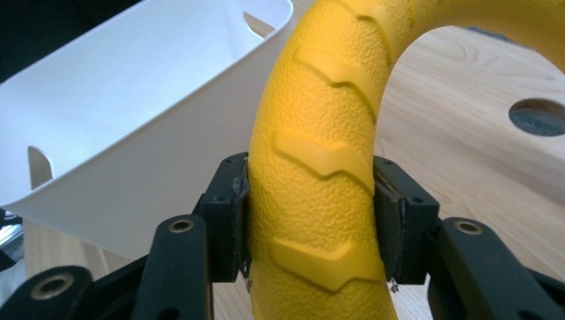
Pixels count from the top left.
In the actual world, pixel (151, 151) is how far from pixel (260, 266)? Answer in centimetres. 15.7 cm
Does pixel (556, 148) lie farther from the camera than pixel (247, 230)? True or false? True
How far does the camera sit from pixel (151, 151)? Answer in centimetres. 20.5 cm
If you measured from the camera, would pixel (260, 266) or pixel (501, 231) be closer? Pixel (260, 266)
